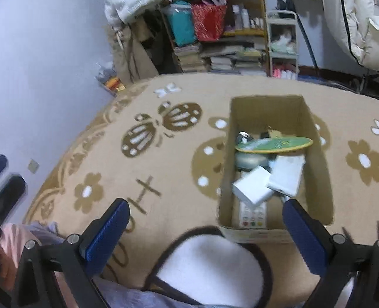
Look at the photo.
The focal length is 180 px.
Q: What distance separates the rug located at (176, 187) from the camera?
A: The rug located at (176, 187) lies at roughly 0.374 meters from the camera.
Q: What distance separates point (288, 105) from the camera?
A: Point (288, 105) lies at roughly 0.308 meters from the camera.
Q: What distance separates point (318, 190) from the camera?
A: Point (318, 190) lies at roughly 0.213 meters from the camera.
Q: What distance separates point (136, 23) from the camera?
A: Point (136, 23) lies at roughly 1.046 meters from the camera.
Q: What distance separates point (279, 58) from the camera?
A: Point (279, 58) lies at roughly 1.052 meters from the camera.
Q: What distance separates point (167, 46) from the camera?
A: Point (167, 46) lies at roughly 1.269 meters from the camera.
